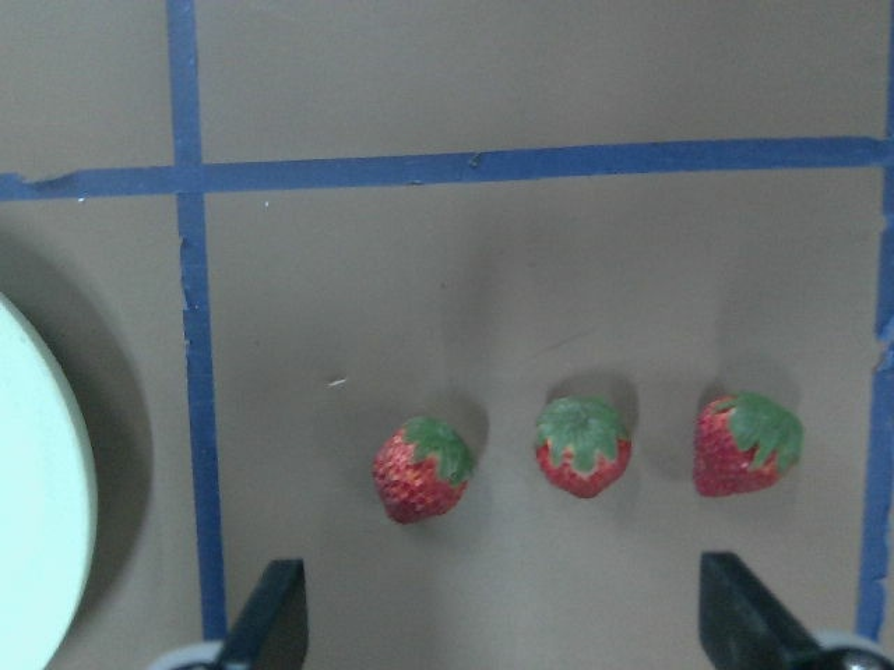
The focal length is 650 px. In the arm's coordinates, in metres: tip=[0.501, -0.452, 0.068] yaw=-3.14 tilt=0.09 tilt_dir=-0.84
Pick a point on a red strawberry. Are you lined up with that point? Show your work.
Red strawberry: at (749, 438)
Where the gripper would land: (498, 490)
Gap right in the image ≈ 0.076 m
Gap up in the image ≈ 0.024 m
Image right, in the arm's axes = (cos(yaw), sin(yaw)) = (cos(-3.14), sin(-3.14)) = (-1.000, -0.002)
Image up, in the arm's axes = (-sin(yaw), cos(yaw)) = (0.002, -1.000)
Move = gap right × image right + gap up × image up = 0.076 × (-1.000, -0.002) + 0.024 × (0.002, -1.000) = (-0.076, -0.024) m
Goal = tip + move = (0.501, -0.452) + (-0.076, -0.024) = (0.425, -0.476) m
Length of the move = √((-0.076)² + (-0.024)²) = 0.080 m
Lined up (within 0.02 m)? 0.080 ≥ 0.02, so no
